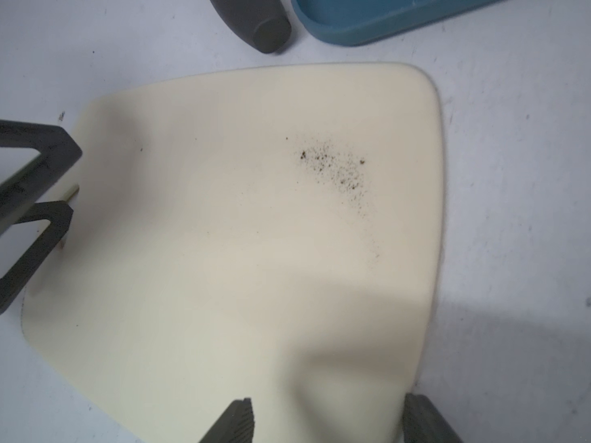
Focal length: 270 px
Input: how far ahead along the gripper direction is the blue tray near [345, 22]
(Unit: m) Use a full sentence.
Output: Moving straight along its axis, the tool tip reaches the level of the blue tray near [345, 22] after 0.096 m.
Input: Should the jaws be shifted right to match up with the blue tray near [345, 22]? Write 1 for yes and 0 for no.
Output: 1
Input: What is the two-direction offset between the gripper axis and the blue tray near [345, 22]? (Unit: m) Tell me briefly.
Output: Shift 0.019 m right and 0.118 m up.
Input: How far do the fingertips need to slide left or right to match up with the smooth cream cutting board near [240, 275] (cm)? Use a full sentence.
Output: Taken left-right from the claw, the smooth cream cutting board near [240, 275] is located 3.0 cm left.
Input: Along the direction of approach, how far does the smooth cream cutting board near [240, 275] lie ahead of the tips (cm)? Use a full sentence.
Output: Ignoring sideways offset, the smooth cream cutting board near [240, 275] is ahead of the fingertips along the gripper's axis by 5.0 cm.
